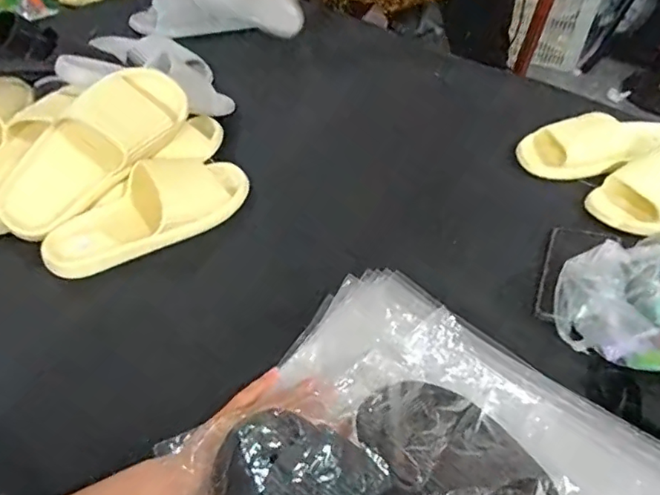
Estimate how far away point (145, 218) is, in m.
0.619
